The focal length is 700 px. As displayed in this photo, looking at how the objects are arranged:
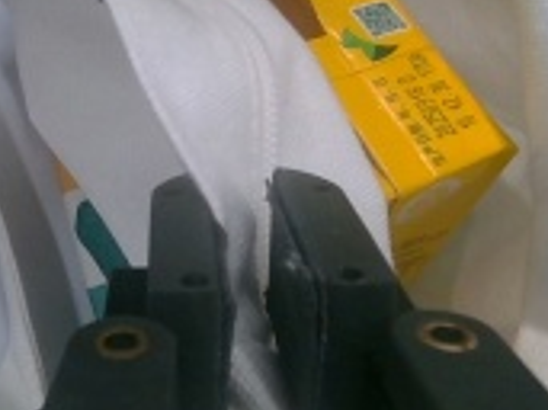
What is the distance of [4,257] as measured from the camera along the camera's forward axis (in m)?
0.221

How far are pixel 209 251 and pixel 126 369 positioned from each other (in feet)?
0.070

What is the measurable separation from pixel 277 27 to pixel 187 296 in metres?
0.069

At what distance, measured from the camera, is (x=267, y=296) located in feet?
0.305

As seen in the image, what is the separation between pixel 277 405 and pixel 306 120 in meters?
0.049

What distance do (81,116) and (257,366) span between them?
76 millimetres

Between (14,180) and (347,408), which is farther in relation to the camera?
(14,180)

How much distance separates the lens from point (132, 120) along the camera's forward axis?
0.398ft

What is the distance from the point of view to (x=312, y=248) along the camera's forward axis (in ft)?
0.276

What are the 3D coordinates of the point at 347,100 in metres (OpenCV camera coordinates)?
(0.013, -0.019, 0.128)

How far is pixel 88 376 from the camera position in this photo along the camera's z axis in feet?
0.211

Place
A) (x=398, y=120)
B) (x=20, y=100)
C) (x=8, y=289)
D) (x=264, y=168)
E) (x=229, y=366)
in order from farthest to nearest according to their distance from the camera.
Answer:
(x=20, y=100)
(x=8, y=289)
(x=398, y=120)
(x=264, y=168)
(x=229, y=366)

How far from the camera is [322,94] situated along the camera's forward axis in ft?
0.400

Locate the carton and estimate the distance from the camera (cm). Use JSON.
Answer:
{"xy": [395, 94], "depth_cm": 13.2}

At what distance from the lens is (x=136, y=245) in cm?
12.1

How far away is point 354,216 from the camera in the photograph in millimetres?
92

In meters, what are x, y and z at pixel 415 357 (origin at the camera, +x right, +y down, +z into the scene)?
(0.013, 0.015, 0.070)

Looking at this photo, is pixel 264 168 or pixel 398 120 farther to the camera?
pixel 398 120
